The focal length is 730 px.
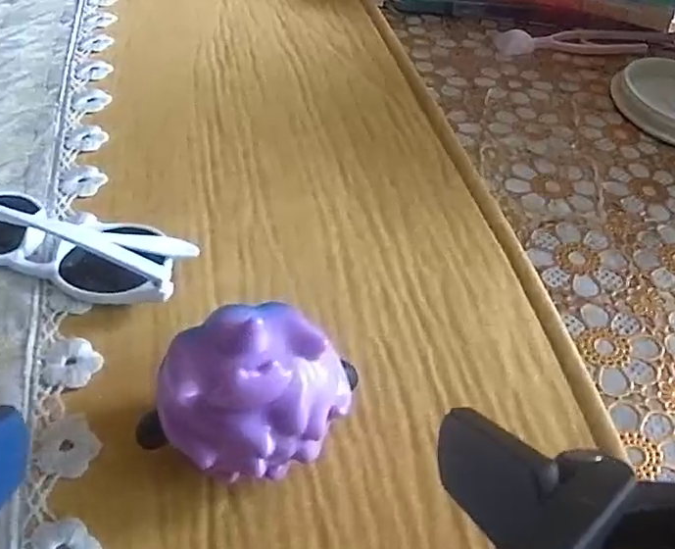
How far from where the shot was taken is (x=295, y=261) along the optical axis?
0.908ft

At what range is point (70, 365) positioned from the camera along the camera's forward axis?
237 mm

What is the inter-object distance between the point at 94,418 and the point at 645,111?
0.995 ft

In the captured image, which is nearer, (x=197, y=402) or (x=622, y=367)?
(x=197, y=402)

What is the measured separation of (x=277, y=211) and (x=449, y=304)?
82 millimetres

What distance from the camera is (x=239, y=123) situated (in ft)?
1.131

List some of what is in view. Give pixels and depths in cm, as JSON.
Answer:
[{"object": "purple toy", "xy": [253, 406], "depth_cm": 17.8}, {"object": "yellow runner", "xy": [282, 126], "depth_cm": 34.3}]

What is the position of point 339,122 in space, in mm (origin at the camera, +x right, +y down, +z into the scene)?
(2, -73, 345)

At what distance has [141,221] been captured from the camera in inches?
11.47

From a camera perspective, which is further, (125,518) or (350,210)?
(350,210)

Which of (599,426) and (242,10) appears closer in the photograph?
(599,426)

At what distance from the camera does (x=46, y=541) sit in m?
0.188

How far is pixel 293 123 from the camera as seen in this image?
34.5cm

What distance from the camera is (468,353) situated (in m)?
0.247

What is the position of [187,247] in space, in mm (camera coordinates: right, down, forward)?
(-55, -10, 264)

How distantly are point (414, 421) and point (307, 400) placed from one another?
5.6 cm

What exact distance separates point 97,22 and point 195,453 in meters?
0.338

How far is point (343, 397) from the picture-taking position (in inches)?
7.75
